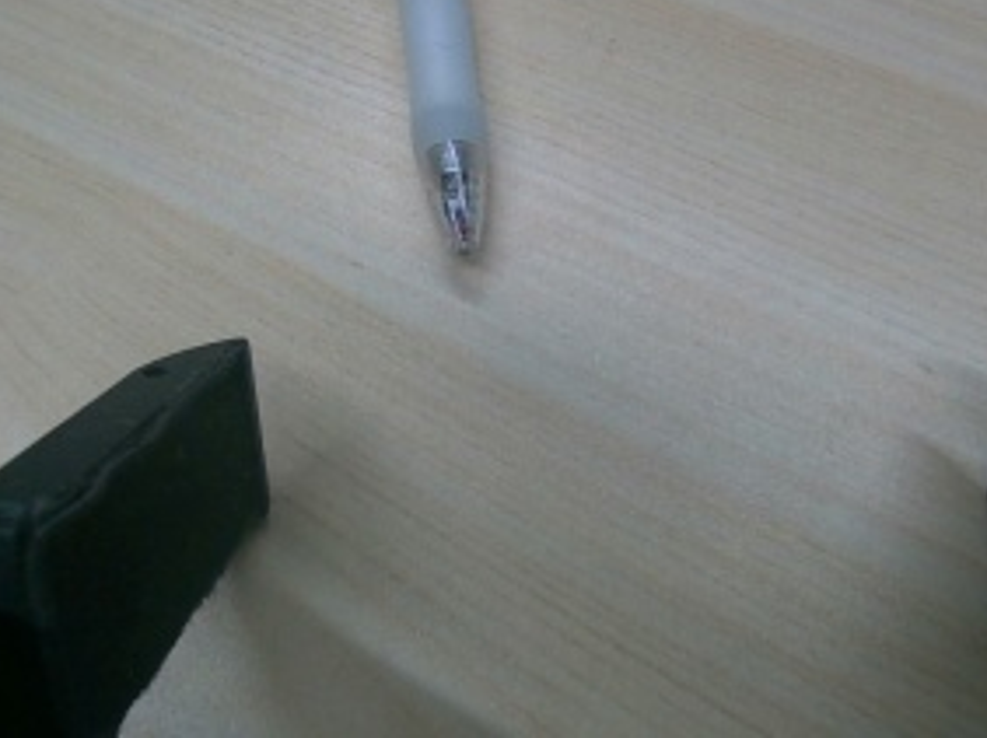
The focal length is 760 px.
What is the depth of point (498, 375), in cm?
10.8
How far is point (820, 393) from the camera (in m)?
0.11
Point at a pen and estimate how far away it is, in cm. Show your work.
Location: (439, 64)
Edge pixels: (409, 79), (478, 72)
Span in pixels = √((478 − 409)² + (79 − 72)²) = 69 px
True span ≈ 1.1 cm
Distance from the camera = focal length × true span / span in pixels = 760 × 1.1 / 69 = 12.1 cm
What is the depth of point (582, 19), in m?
0.14
